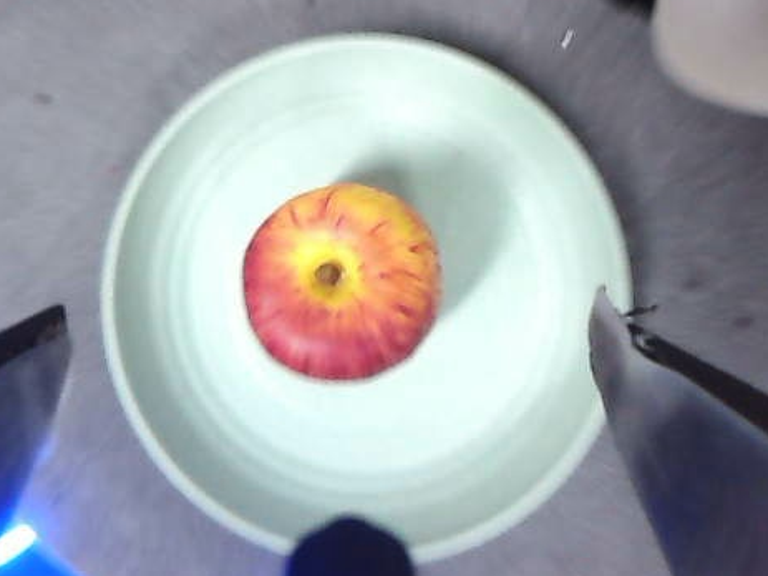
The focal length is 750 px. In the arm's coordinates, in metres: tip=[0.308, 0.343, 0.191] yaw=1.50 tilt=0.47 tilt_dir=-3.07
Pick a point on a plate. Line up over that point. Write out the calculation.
Plate: at (445, 447)
Where the gripper would land: (358, 296)
Error right in the image ≈ 0.034 m
Error up in the image ≈ -0.063 m
Image right, in the arm's axes = (cos(yaw), sin(yaw)) = (cos(1.50), sin(1.50)) = (0.071, 0.997)
Image up, in the arm's axes = (-sin(yaw), cos(yaw)) = (-0.997, 0.071)
Move = error right × image right + error up × image up = 0.034 × (0.071, 0.997) + (-0.063) × (-0.997, 0.071) = (0.065, 0.029) m
Goal = tip + move = (0.308, 0.343) + (0.065, 0.029) = (0.373, 0.372) m
Length of the move = √(0.065² + 0.029²) = 0.071 m
Lined up before moving (within 0.02 m)? 0.071 ≥ 0.02, so no
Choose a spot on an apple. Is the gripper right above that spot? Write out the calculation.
Apple: at (342, 264)
Where the gripper would land: (358, 296)
Error right in the image ≈ -0.006 m
Error up in the image ≈ 0.010 m
Image right, in the arm's axes = (cos(yaw), sin(yaw)) = (cos(1.50), sin(1.50)) = (0.071, 0.997)
Image up, in the arm's axes = (-sin(yaw), cos(yaw)) = (-0.997, 0.071)
Move = error right × image right + error up × image up = -0.006 × (0.071, 0.997) + 0.010 × (-0.997, 0.071) = (-0.010, -0.005) m
Goal = tip + move = (0.308, 0.343) + (-0.010, -0.005) = (0.298, 0.338) m
Length of the move = √((-0.010)² + (-0.005)²) = 0.011 m
Lined up (within 0.02 m)? 0.011 < 0.02, so yes
